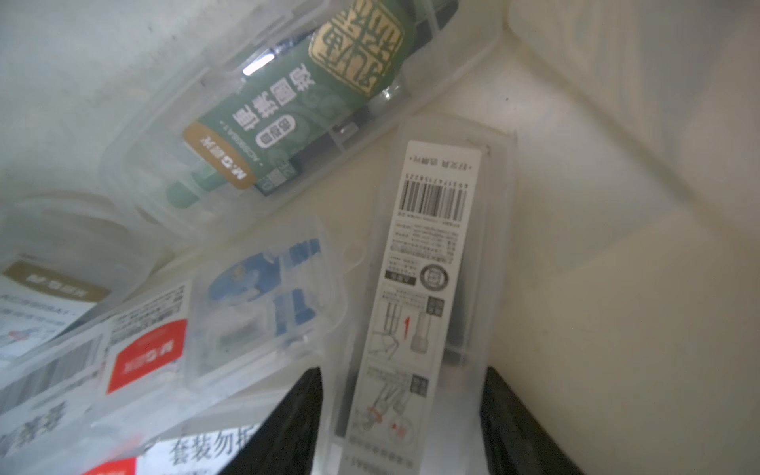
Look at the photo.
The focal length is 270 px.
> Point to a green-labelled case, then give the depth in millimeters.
295,107, 99 millimetres
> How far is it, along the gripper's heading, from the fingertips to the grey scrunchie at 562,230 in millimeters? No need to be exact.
not in view
